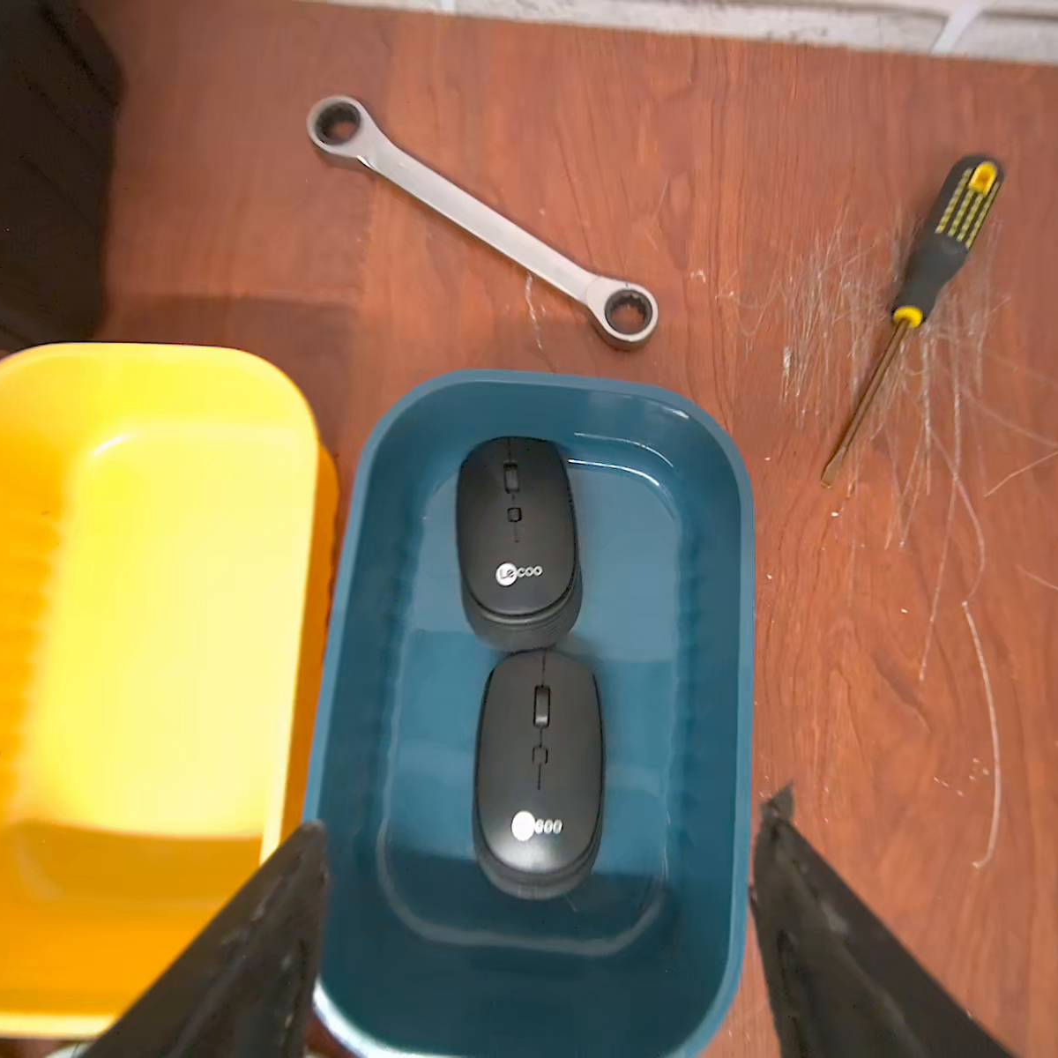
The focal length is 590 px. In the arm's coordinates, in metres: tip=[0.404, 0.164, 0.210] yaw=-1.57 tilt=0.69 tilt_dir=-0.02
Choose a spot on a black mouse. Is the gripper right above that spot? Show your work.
Black mouse: pixel (541, 714)
Where the gripper would land: (550, 744)
Error right in the picture: about -0.004 m
Error up in the picture: about 0.012 m
Picture right, in the arm's axes = (cos(yaw), sin(yaw)) = (cos(-1.57), sin(-1.57)) = (0.001, -1.000)
Picture up, in the arm's axes = (-sin(yaw), cos(yaw)) = (1.000, 0.001)
Move = error right * picture right + error up * picture up = -0.004 * (0.001, -1.000) + 0.012 * (1.000, 0.001) = (0.012, 0.004) m
Goal = tip + move = (0.404, 0.164) + (0.012, 0.004) = (0.416, 0.168) m
Distance to move = sqrt(0.012^2 + 0.004^2) = 0.013 m
Lined up (within 0.02 m)? 0.013 < 0.02, so yes
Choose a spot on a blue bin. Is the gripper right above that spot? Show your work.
Blue bin: pixel (459, 967)
Where the gripper would land: (550, 744)
Error right in the picture: about -0.039 m
Error up in the picture: about -0.090 m
Picture right, in the arm's axes = (cos(yaw), sin(yaw)) = (cos(-1.57), sin(-1.57)) = (0.001, -1.000)
Picture up, in the arm's axes = (-sin(yaw), cos(yaw)) = (1.000, 0.001)
Move = error right * picture right + error up * picture up = -0.039 * (0.001, -1.000) + (-0.090) * (1.000, 0.001) = (-0.090, 0.039) m
Goal = tip + move = (0.404, 0.164) + (-0.090, 0.039) = (0.314, 0.203) m
Distance to move = sqrt((-0.090)^2 + 0.039^2) = 0.098 m
Lined up (within 0.02 m)? 0.098 >= 0.02, so no
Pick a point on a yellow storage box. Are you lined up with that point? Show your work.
Yellow storage box: pixel (77, 787)
Where the gripper would land: (550, 744)
Error right in the picture: about -0.223 m
Error up in the picture: about -0.023 m
Picture right, in the arm's axes = (cos(yaw), sin(yaw)) = (cos(-1.57), sin(-1.57)) = (0.001, -1.000)
Picture up, in the arm's axes = (-sin(yaw), cos(yaw)) = (1.000, 0.001)
Move = error right * picture right + error up * picture up = -0.223 * (0.001, -1.000) + (-0.023) * (1.000, 0.001) = (-0.023, 0.223) m
Goal = tip + move = (0.404, 0.164) + (-0.023, 0.223) = (0.381, 0.387) m
Distance to move = sqrt((-0.023)^2 + 0.223^2) = 0.224 m
Lined up (within 0.02 m)? 0.224 >= 0.02, so no
